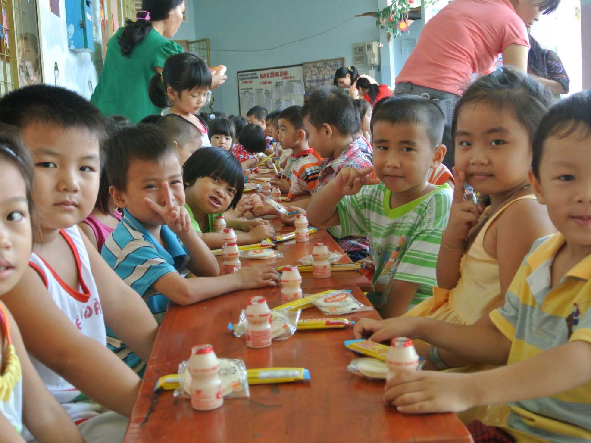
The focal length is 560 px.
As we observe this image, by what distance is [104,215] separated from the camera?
7.46ft

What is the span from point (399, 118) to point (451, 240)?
2.05 feet

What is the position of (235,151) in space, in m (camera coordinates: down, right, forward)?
(-0.81, -0.70, 6.52)

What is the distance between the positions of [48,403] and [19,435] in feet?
0.54

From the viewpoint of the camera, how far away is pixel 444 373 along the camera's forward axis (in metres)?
0.93

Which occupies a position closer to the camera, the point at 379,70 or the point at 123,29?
the point at 123,29

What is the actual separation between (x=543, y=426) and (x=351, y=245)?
1.78 meters

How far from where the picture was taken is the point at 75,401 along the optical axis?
1.34 metres

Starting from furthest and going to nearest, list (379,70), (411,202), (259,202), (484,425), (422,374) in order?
(379,70) > (259,202) > (411,202) > (484,425) > (422,374)

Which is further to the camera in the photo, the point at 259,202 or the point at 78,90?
the point at 78,90

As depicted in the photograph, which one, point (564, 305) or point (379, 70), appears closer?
point (564, 305)

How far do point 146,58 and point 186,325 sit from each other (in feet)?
8.54

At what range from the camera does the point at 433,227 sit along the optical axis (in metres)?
1.90

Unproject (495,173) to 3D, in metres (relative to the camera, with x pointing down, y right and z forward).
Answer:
(-0.13, 0.52, 1.48)

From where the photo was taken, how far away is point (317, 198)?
2325 millimetres

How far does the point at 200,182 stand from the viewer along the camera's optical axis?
2.65 m

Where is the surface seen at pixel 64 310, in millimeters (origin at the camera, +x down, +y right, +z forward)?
(207, -541, 1302)

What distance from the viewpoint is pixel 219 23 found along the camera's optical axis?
39.0 ft

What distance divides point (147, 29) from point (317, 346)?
2905 mm

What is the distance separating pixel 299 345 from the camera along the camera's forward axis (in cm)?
114

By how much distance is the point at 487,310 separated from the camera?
4.68ft

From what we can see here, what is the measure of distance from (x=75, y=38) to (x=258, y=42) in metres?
7.89

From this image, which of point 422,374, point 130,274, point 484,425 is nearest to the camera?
point 422,374
